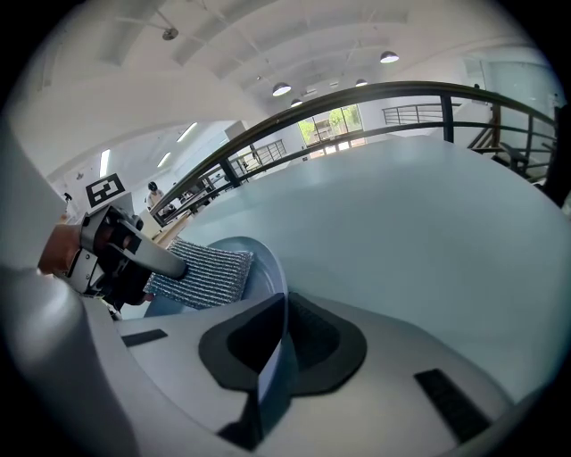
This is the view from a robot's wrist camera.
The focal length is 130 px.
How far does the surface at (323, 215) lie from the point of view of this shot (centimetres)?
Approximately 22.5 centimetres.
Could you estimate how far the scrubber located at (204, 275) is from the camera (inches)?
The scrubber located at (204, 275) sits about 5.7 inches away.
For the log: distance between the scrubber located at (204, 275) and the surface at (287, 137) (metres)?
The distance is about 7.104 metres.
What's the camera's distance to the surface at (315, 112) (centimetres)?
It's 54.4 centimetres away.
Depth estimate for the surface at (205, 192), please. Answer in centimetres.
Roughly 233.4 centimetres from the viewpoint.
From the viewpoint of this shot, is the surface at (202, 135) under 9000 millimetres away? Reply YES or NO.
YES
